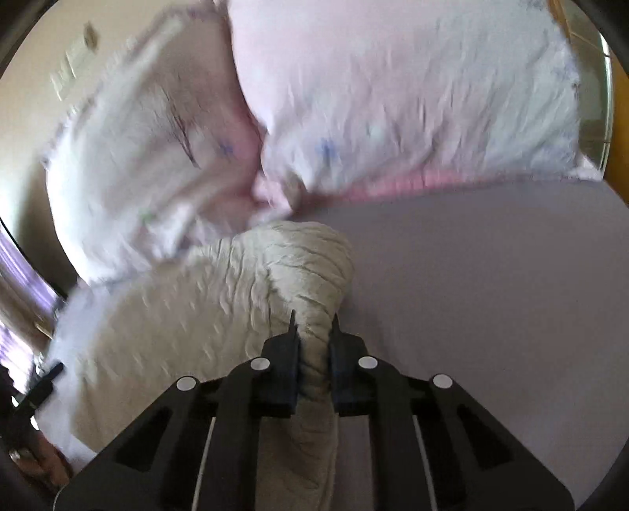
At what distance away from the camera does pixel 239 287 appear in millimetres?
150

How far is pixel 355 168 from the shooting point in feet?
0.755

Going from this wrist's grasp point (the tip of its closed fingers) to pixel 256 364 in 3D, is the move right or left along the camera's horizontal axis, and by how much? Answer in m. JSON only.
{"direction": "left", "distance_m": 0.021}

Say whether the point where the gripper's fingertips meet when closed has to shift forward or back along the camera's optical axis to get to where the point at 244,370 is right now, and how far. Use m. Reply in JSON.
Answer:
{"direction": "back", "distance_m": 0.055}

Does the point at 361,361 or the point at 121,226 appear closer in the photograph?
the point at 361,361

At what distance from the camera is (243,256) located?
169 mm

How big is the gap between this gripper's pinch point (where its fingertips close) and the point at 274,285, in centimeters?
3.3

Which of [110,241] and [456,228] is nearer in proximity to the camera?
[456,228]

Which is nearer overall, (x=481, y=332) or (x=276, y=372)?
(x=276, y=372)

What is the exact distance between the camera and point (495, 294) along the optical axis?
0.464 ft

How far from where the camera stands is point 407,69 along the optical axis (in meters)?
0.149

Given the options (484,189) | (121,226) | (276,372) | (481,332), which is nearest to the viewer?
(276,372)

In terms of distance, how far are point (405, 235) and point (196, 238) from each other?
0.777ft

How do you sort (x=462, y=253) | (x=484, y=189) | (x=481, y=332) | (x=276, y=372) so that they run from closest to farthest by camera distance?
(x=276, y=372) < (x=481, y=332) < (x=462, y=253) < (x=484, y=189)

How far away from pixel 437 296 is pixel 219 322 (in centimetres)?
15.0

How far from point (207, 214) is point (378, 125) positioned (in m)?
0.208

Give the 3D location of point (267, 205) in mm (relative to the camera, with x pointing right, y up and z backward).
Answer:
(-57, 62, -281)

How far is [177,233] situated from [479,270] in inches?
13.07

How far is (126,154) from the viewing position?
0.219 metres

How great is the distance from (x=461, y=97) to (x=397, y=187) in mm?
123

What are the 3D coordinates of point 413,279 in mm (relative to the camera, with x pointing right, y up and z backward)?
(75, -17, -174)

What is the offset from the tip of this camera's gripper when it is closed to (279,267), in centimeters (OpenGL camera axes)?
(-2.2, 3.1, -1.0)

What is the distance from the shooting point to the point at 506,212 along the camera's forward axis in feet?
0.605

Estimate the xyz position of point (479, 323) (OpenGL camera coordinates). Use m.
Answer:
(0.111, -0.045, -0.134)

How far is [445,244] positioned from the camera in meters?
0.189

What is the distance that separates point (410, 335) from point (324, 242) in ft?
0.271

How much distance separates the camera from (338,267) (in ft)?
0.432
